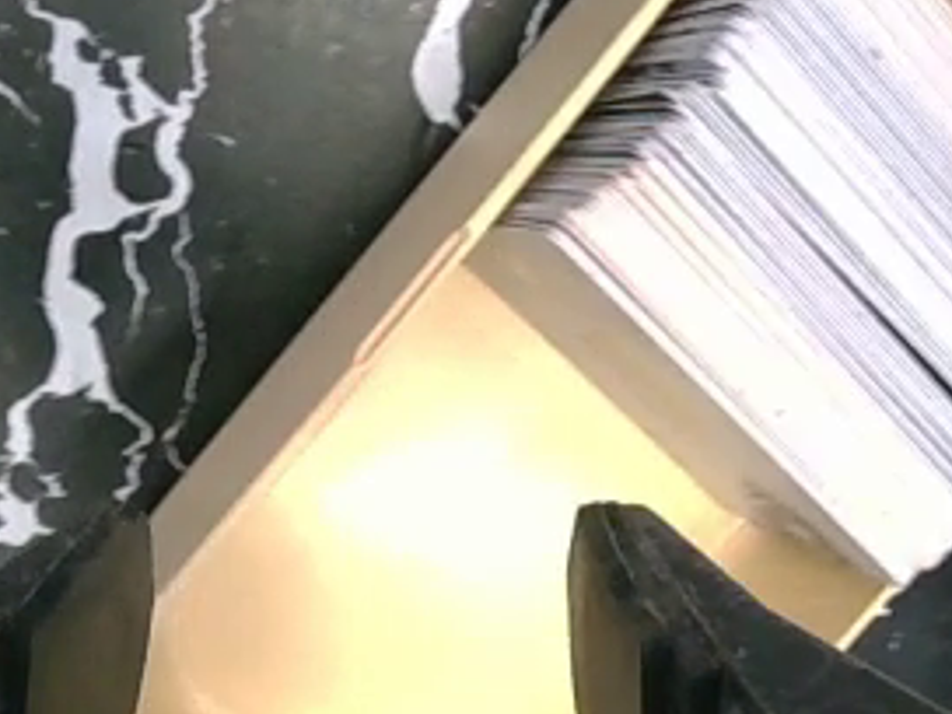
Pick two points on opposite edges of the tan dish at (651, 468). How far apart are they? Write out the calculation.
Physical span ≈ 10.4 cm
Opposite edges: (375, 245), (854, 633)
Apparent span = √((854 - 375)² + (633 - 245)²) = 616 px
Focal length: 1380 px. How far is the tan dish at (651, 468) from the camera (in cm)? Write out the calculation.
Distance = focal length × physical span / apparent span = 1380 × 10.4 / 616 = 23.3 cm
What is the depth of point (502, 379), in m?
0.247
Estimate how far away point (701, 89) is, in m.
0.184
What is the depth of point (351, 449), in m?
0.243
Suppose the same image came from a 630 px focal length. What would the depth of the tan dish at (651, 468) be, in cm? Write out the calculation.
Distance = focal length × physical span / apparent span = 630 × 10.4 / 616 = 10.6 cm
